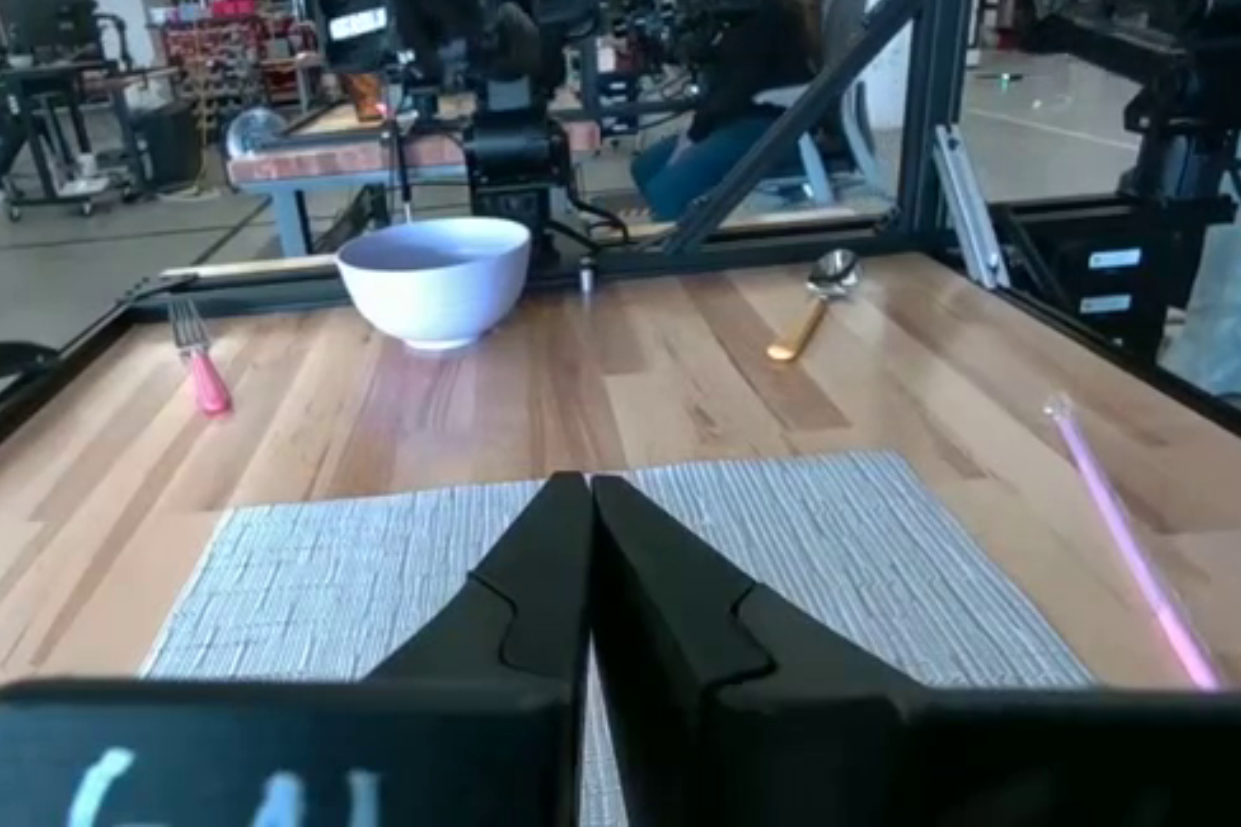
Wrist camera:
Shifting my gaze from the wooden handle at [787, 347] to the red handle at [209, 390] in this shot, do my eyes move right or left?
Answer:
Left
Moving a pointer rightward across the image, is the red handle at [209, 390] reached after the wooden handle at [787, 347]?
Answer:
No
